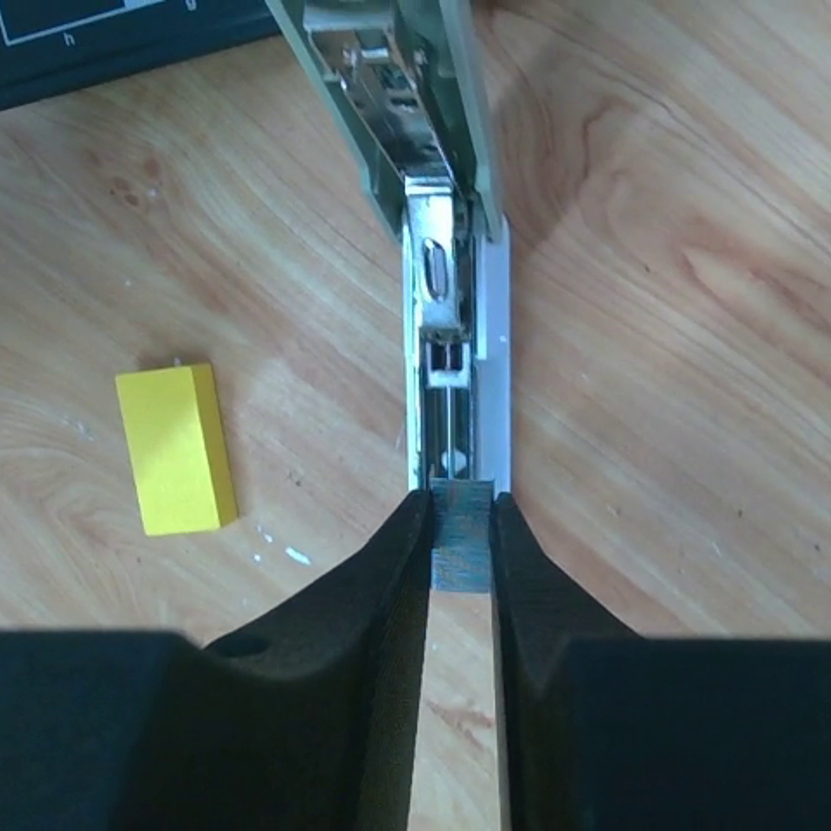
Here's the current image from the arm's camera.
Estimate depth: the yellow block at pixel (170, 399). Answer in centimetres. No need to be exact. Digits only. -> 22
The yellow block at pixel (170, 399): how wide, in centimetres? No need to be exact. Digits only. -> 3
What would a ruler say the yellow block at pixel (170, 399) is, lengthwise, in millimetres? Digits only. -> 50
